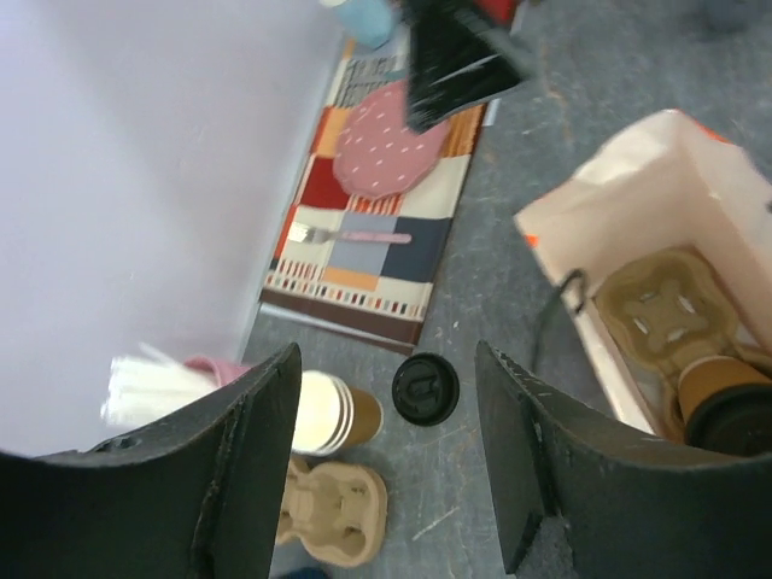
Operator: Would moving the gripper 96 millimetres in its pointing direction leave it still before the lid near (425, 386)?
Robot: yep
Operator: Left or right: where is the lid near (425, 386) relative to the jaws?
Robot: right
